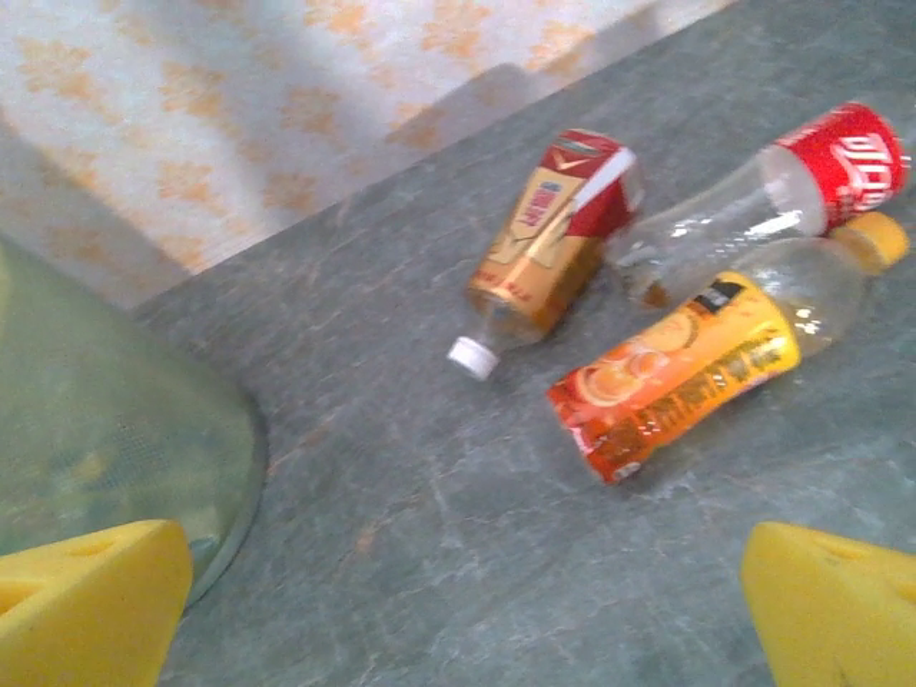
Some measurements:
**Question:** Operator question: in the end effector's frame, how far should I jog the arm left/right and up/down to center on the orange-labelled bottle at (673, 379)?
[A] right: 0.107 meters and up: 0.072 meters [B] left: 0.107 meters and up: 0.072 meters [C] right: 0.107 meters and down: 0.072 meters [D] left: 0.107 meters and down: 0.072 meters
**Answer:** C

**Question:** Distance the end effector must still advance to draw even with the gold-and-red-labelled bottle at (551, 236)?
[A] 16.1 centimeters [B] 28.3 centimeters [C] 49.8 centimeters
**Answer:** B

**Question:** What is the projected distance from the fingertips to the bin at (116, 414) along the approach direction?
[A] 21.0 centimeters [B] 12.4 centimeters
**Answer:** A

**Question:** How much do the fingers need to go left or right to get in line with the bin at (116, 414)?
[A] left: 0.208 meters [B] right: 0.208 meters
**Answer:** A

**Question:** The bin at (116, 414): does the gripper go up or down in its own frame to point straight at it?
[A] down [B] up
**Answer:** A

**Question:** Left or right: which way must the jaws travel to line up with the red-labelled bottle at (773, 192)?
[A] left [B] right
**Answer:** B

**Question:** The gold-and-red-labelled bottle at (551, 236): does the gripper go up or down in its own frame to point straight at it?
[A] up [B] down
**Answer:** B

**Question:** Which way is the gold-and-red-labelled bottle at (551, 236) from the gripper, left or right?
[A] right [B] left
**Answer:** A

